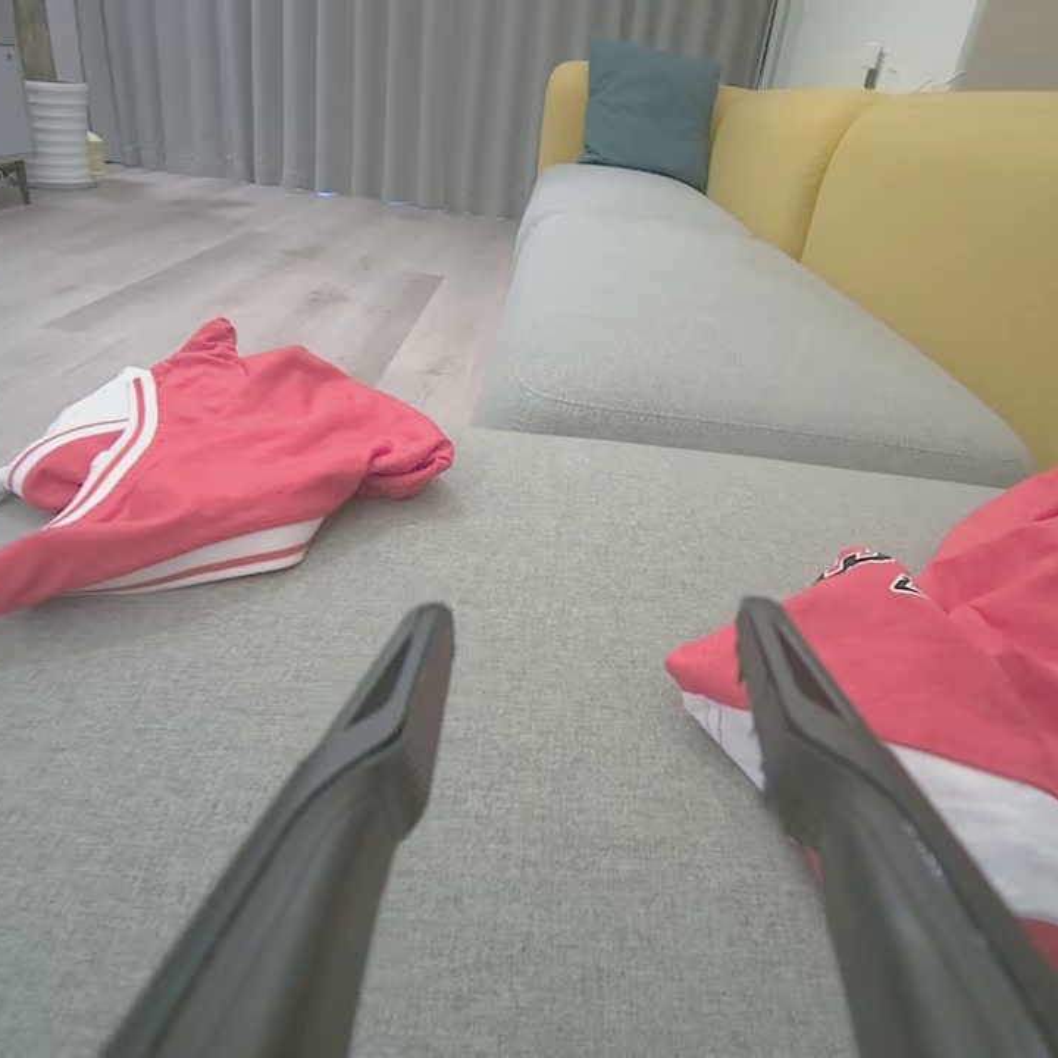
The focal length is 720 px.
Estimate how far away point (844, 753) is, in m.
0.076
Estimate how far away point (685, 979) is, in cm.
19.0
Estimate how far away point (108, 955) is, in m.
0.177
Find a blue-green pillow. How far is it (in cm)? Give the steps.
Location: (653, 85)
Edge pixels: (588, 106), (710, 122)
Size in pixels = sqrt((710 - 588)^2 + (122 - 106)^2) = 123 px
True size ≈ 43.3 cm
Distance = focal length * true size / size in pixels = 720 * 43.3 / 123 = 253.5 cm
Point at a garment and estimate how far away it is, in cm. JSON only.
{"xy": [254, 438], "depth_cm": 33.5}
